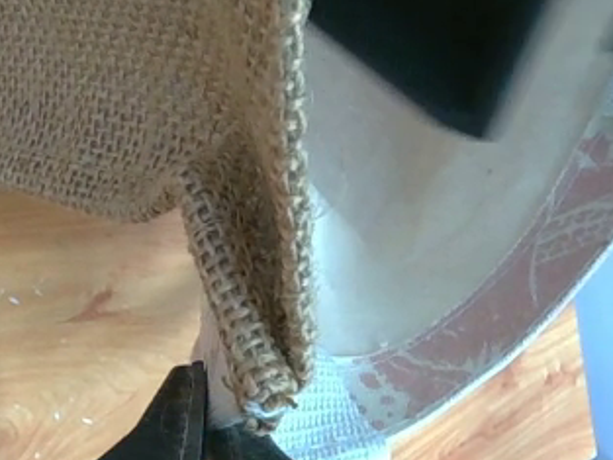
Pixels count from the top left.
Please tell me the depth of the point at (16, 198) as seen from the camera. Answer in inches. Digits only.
10.6
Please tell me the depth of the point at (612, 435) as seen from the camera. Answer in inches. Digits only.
29.4
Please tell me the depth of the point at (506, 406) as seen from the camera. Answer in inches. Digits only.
22.2
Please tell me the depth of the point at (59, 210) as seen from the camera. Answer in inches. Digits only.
11.2
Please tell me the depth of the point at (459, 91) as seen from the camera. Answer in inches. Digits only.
4.3
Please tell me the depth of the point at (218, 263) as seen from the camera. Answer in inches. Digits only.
4.0
